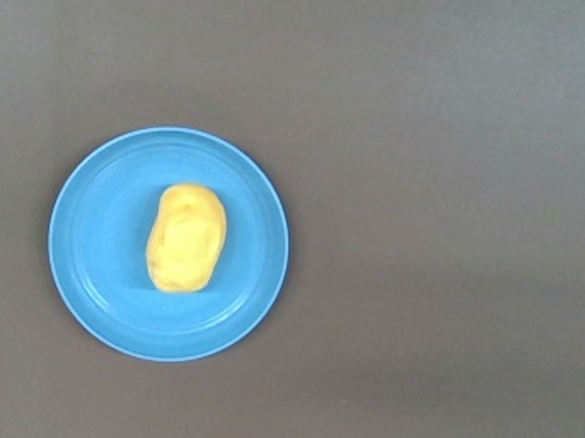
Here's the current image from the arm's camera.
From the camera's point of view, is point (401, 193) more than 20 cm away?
yes
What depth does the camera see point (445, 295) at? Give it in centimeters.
60.0 cm
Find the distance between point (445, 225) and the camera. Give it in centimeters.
58.9 cm
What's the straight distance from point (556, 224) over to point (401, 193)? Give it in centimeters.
13.9 cm
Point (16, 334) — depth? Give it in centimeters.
55.2 cm
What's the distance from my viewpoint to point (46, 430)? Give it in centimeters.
57.1 cm
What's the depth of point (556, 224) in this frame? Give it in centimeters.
60.3 cm
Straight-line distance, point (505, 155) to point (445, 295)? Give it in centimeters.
12.7 cm
